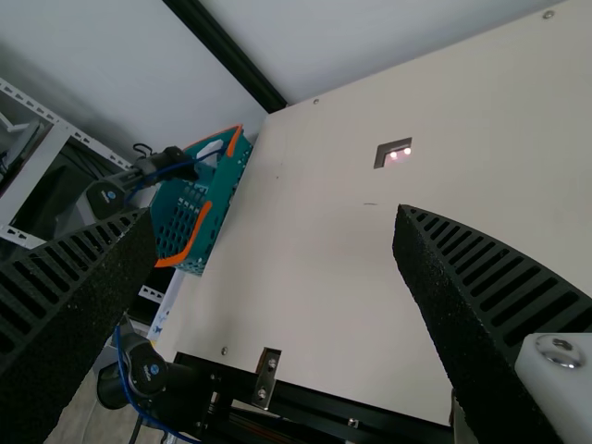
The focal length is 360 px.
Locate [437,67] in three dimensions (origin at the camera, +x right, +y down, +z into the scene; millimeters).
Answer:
(249, -272, 635)

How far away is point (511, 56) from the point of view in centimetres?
54.5

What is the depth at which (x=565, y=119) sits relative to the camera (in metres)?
0.45

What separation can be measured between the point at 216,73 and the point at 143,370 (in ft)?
2.38

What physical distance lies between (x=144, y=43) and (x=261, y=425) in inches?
35.52

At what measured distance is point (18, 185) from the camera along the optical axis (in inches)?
42.18

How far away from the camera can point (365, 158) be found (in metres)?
0.63

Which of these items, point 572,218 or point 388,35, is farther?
point 388,35

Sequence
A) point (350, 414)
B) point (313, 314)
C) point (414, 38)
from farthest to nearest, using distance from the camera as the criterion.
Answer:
point (414, 38) → point (313, 314) → point (350, 414)

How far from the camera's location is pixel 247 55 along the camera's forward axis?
33.32 inches

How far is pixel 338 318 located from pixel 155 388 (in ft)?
0.92

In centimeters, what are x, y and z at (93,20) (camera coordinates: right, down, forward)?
(-50.2, -49.7, 88.8)

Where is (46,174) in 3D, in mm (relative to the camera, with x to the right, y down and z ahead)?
(-870, -164, 1250)

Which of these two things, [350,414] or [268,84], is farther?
[268,84]

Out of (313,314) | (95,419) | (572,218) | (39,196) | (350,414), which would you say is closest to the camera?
(572,218)

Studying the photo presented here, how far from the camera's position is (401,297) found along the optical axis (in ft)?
1.52

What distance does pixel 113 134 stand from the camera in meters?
1.36

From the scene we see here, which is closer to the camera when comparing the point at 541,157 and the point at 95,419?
the point at 541,157

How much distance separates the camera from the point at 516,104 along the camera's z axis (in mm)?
500

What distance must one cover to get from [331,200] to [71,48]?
2.938ft

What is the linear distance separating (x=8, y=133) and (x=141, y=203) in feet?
1.50

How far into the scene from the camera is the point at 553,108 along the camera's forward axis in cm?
46.2

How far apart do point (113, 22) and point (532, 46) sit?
2.938 feet
